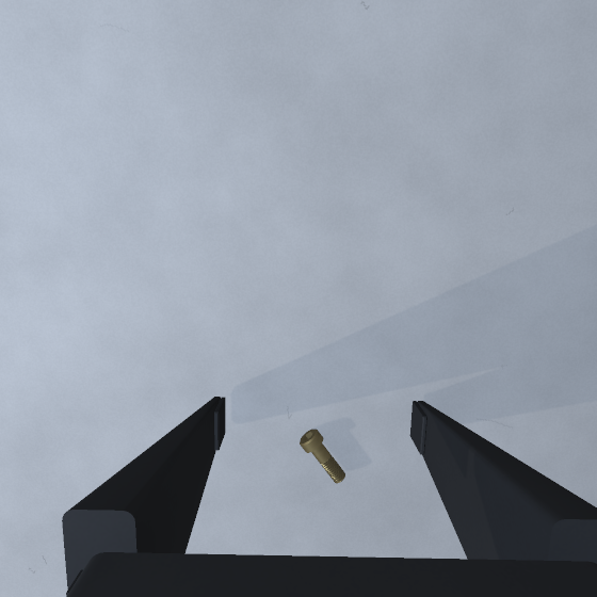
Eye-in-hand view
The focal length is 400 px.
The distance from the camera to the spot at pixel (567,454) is 17.1 cm.
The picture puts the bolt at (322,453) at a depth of 16.3 cm.
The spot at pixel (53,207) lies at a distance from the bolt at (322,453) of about 14.3 cm.
